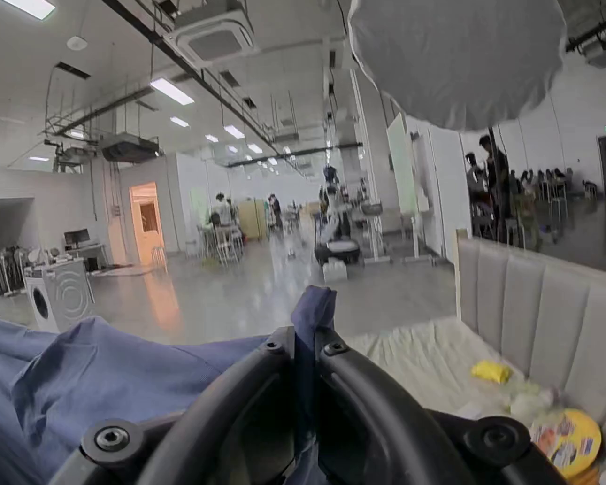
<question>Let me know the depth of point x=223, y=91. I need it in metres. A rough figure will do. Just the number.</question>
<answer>5.8</answer>
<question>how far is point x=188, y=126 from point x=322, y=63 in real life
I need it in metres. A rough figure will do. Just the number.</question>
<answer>4.6</answer>
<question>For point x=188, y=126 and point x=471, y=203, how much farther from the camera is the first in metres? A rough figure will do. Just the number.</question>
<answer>5.2</answer>
